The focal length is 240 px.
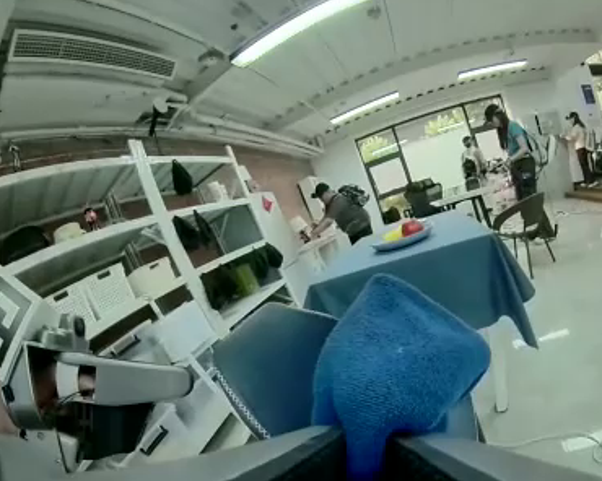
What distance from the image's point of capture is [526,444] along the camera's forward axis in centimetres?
42.4

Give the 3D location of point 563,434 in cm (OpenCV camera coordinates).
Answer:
(89.2, 63.1, 35.6)

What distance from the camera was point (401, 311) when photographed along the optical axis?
0.111 m

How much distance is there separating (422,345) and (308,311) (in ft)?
2.115

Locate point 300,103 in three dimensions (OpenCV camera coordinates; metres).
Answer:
(-0.084, -2.268, 4.061)

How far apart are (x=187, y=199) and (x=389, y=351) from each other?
2.837 metres

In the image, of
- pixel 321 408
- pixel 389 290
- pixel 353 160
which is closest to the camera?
pixel 321 408

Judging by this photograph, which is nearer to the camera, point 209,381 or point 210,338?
point 209,381

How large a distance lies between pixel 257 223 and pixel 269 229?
17.2 cm

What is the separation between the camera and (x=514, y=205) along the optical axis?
1.482 m

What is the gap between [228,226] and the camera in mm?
2712

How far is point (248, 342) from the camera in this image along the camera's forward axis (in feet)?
1.790

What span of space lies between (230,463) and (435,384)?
0.276ft

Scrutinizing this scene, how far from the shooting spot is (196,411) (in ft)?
3.972

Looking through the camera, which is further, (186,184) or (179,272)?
(186,184)

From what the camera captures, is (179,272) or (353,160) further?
(353,160)

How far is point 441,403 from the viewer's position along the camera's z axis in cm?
7.4

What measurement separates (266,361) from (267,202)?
245.2cm

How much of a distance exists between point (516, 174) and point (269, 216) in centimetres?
283.4

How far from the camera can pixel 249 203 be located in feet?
8.254

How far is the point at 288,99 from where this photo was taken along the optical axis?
3.832m

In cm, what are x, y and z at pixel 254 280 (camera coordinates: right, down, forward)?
(-43.9, 36.0, 232.6)

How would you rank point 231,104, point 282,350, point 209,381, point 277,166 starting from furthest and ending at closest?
1. point 277,166
2. point 231,104
3. point 209,381
4. point 282,350
